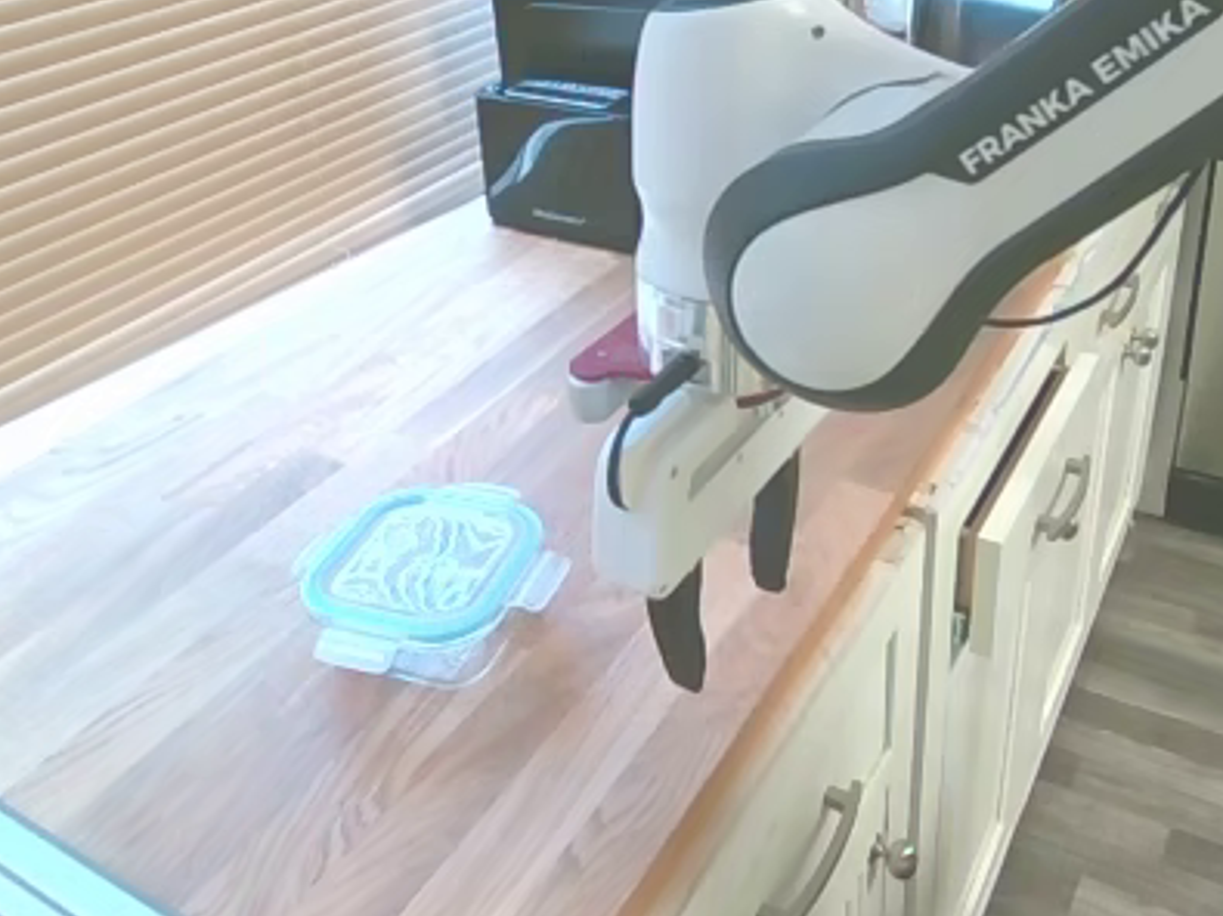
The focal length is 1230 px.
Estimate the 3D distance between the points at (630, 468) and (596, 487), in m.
0.022
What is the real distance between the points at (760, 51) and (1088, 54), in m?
0.156
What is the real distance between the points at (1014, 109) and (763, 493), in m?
0.346
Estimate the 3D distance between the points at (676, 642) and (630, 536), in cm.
10.9
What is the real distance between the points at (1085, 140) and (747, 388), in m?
0.222
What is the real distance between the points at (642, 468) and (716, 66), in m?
0.171
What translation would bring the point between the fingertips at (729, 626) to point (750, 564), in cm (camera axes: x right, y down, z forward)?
1.4, -2.7, 2.9
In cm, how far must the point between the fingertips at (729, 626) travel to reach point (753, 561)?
4.2
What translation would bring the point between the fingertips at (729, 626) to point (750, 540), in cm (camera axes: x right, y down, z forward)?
1.3, -4.3, 2.1
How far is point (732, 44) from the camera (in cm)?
48.5
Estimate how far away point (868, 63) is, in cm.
48.7
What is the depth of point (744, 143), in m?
0.499
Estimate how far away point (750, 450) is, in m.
0.593
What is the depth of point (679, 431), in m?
0.529
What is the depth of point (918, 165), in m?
0.385
